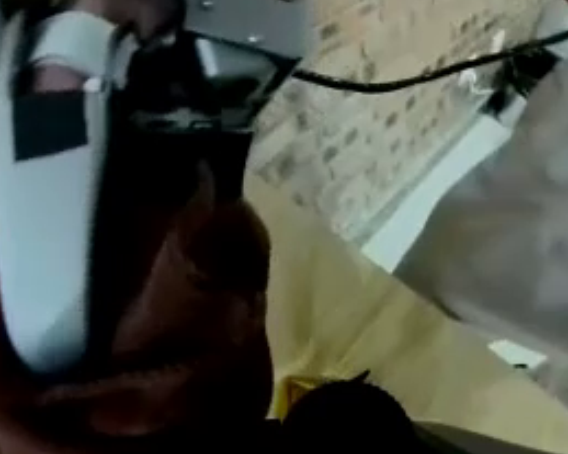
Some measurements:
Pixel [314, 253] appears at a camera distance of 0.323 m.
Looking through the camera, pixel [338, 237] is about 0.325 m away.
From the camera's viewpoint, the closer of pixel [110, 73] and pixel [411, 292] is pixel [110, 73].
The z-distance from the camera to pixel [415, 75] is 0.755 m.
The distance from pixel [415, 75] to pixel [314, 253] is 0.661 m.
Of pixel [297, 167] and pixel [80, 165], the one farther from the camera is pixel [297, 167].
